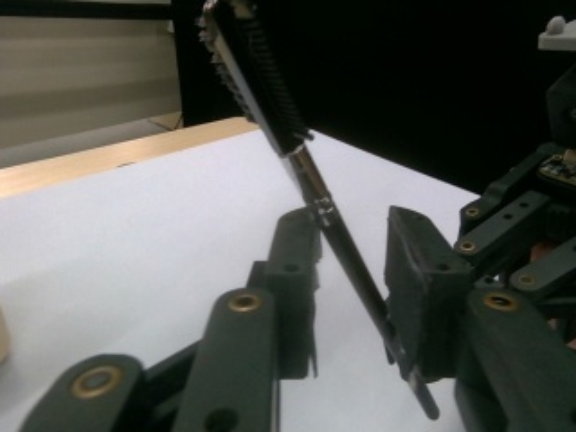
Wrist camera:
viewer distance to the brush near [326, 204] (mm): 86
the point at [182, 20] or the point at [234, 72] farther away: point at [182, 20]
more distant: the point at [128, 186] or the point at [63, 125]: point at [63, 125]
